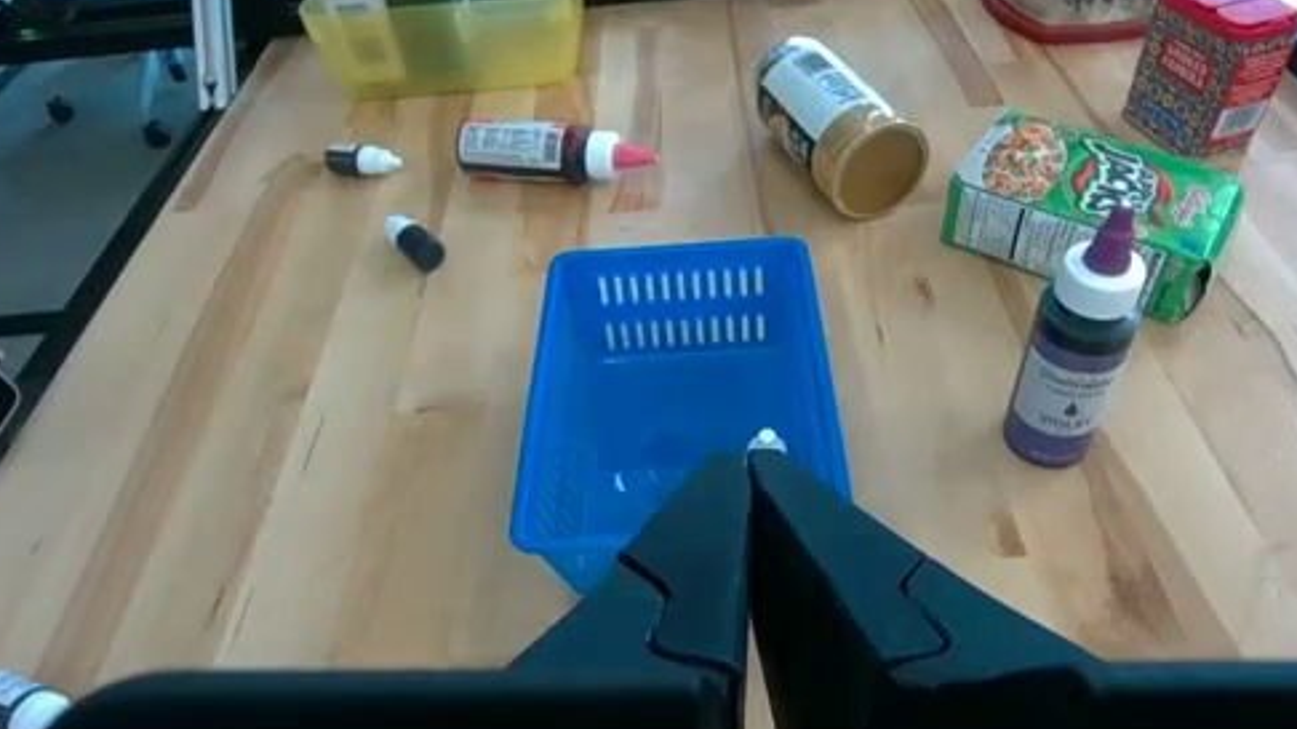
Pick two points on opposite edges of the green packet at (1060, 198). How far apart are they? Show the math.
Real size ≈ 12.1 cm
Endpoints: (962, 164), (1219, 255)
Size in pixels = √((1219 - 962)² + (255 - 164)²) = 273 px
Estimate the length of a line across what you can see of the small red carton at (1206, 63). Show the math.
Real size ≈ 7.0 cm
Endpoints: (1147, 44), (1276, 87)
Size in pixels = √((1276 - 1147)² + (87 - 44)²) = 136 px
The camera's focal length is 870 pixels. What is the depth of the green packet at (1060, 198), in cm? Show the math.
Distance from the camera = focal length · real size / size in pixels = 870 · 12.1 / 273 = 38.6 cm
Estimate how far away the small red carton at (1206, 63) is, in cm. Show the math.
Distance from the camera = focal length · real size / size in pixels = 870 · 7.0 / 136 = 44.8 cm
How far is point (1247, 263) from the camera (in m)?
0.43
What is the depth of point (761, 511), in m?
0.09
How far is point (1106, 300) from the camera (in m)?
0.29
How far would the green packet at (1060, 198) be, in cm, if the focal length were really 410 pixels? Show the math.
Distance from the camera = focal length · real size / size in pixels = 410 · 12.1 / 273 = 18.2 cm
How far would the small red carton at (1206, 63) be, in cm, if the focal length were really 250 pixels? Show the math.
Distance from the camera = focal length · real size / size in pixels = 250 · 7.0 / 136 = 12.9 cm
